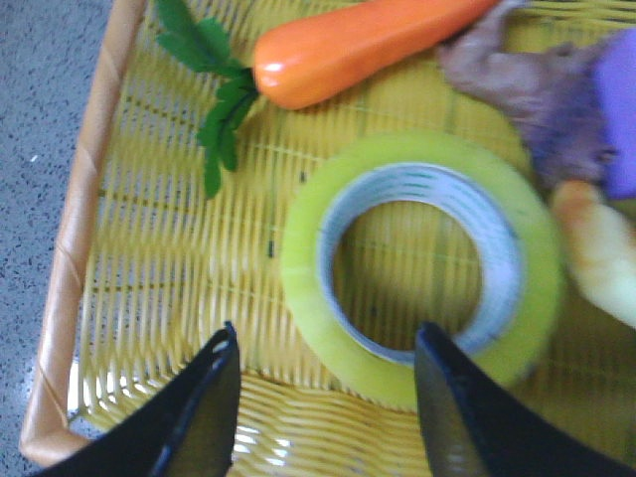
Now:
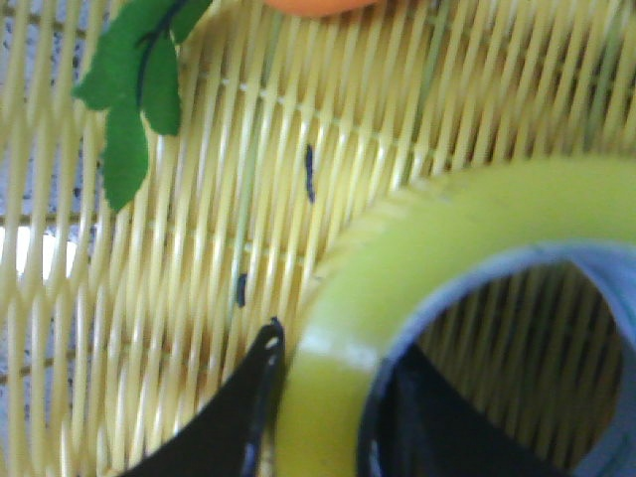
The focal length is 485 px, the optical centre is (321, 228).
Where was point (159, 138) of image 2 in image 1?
[225, 173]
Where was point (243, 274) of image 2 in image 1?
[272, 241]
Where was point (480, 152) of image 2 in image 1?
hidden
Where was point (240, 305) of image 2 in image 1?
[270, 257]
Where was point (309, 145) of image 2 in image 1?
[302, 171]
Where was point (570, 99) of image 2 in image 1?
hidden
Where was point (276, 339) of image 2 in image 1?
on the gripper
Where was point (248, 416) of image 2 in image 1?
on the gripper
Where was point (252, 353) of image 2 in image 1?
on the gripper
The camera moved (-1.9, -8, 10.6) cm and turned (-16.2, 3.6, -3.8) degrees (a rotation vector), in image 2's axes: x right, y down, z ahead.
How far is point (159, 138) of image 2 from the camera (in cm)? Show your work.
In image 1: (225, 173)
Lens distortion: small
With the camera's turn undone = (225, 173) rotated by (16.2, -3.6, 3.8) degrees = (193, 15)
Disparity in y = 15 - 138 = -123 px
Pixels from centre = 15 - 228 = -213 px
Depth = (focal length * move down - pixels from centre * move ahead) / disparity = (485 * (-8) - (-213) * 10.6) / (-123) = (-3880 - (-2257.8)) / (-123) = -1622.2 / (-123) = 13.2 cm
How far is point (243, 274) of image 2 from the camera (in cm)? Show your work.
In image 1: (272, 241)
Lens distortion: small
With the camera's turn undone = (272, 241) rotated by (16.2, -3.6, 3.8) degrees = (242, 96)
Disparity in y = 96 - 274 = -178 px
Pixels from centre = 96 - 228 = -132 px
Depth = (focal length * move down - pixels from centre * move ahead) / disparity = (485 * (-8) - (-132) * 10.6) / (-178) = (-3880 - (-1399.2)) / (-178) = -2480.8 / (-178) = 13.9 cm
